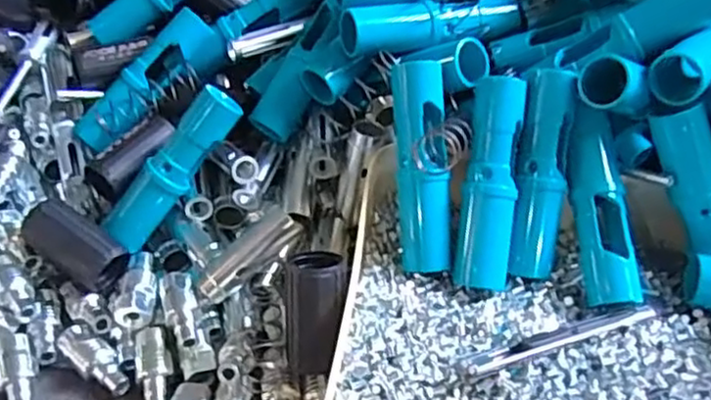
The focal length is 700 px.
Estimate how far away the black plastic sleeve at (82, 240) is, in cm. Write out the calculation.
Edge pixels: (31, 210), (118, 279)
Real span ≈ 7.1 cm
Apparent span = sqrt((118 - 31)^2 + (279 - 210)^2) = 111 px
Depth = focal length * real span / apparent span = 700 * 7.1 / 111 = 44.8 cm
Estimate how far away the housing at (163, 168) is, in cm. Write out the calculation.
Edge pixels: (229, 97), (116, 241)
Real span ≈ 11.9 cm
Apparent span = sqrt((229 - 116)^2 + (241 - 97)^2) = 183 px
Depth = focal length * real span / apparent span = 700 * 11.9 / 183 = 45.5 cm
